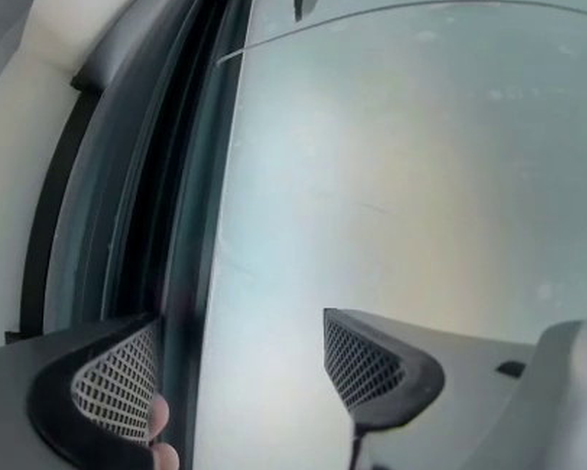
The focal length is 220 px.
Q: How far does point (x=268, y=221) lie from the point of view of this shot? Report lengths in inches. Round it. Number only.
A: 6
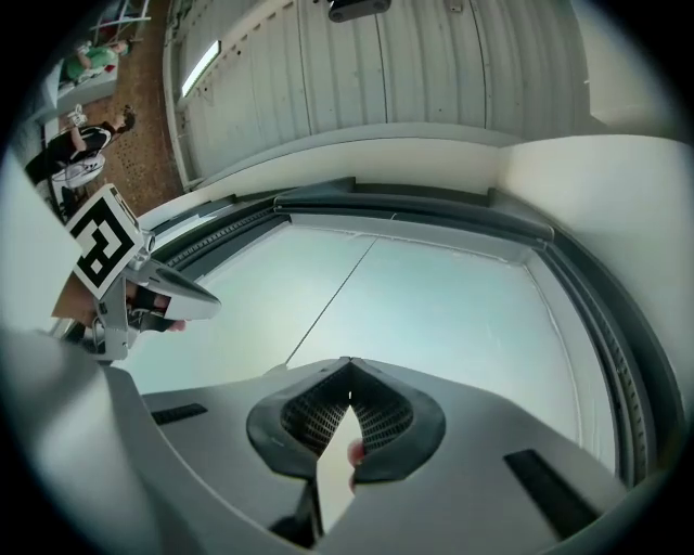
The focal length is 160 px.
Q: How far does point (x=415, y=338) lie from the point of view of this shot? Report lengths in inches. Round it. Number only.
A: 8
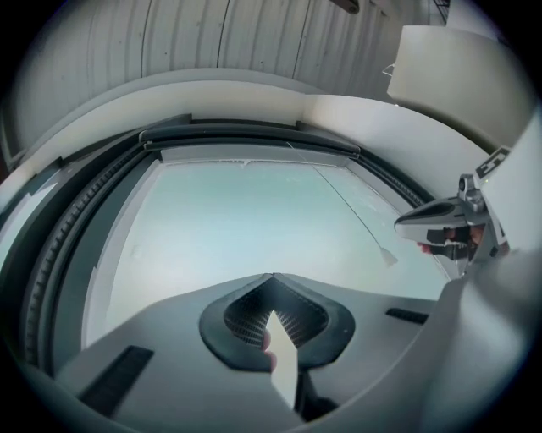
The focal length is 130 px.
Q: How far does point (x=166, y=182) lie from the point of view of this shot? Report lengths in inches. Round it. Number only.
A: 10
